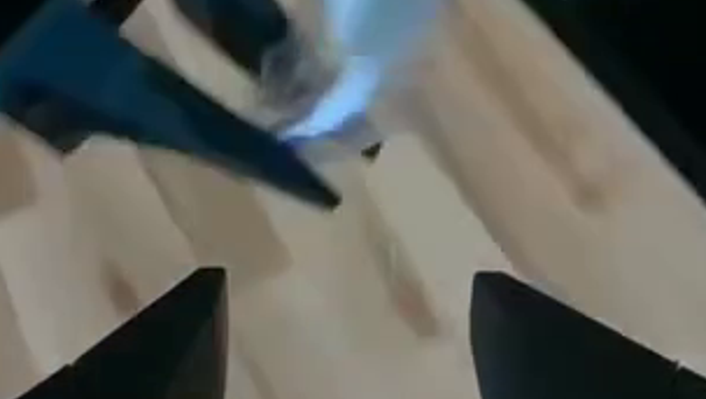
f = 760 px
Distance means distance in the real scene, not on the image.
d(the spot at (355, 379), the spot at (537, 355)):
26.5 centimetres
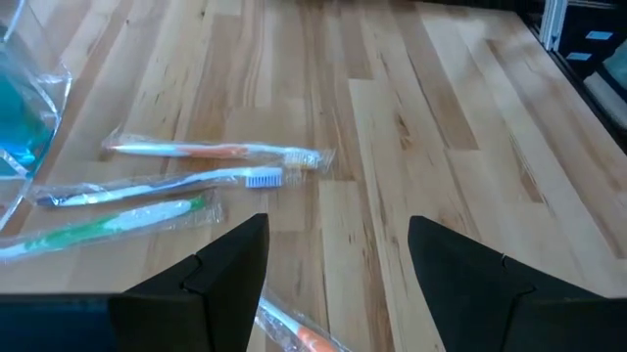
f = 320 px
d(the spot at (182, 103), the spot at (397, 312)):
27.4 centimetres
